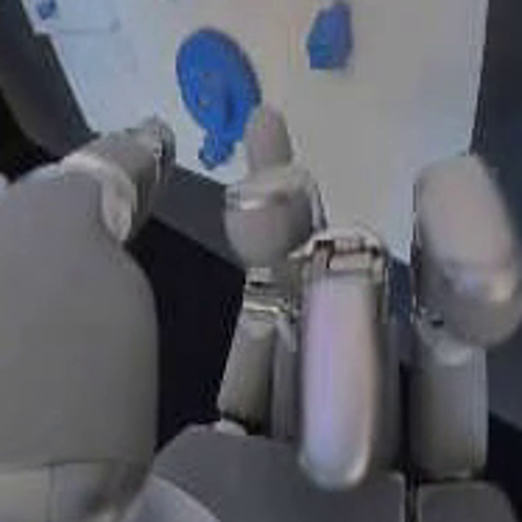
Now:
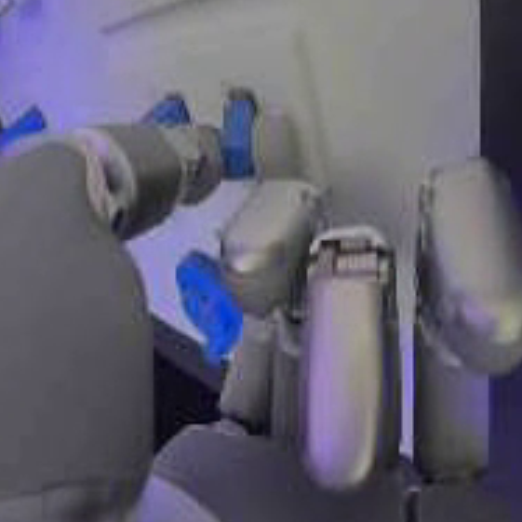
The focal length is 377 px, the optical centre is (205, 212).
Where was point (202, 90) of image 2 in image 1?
out of view
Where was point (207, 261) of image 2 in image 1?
[208, 32]
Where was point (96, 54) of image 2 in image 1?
out of view
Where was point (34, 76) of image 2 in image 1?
out of view
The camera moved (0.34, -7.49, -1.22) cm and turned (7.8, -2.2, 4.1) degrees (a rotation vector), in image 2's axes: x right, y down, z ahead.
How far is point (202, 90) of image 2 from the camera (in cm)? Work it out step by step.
In image 1: out of view, so can't triangulate
Estimated depth ≈ 14.3 cm
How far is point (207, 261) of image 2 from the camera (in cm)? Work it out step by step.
In image 1: (208, 32)
Lens distortion: too large to triangulate
Estimated depth ≈ 22.1 cm
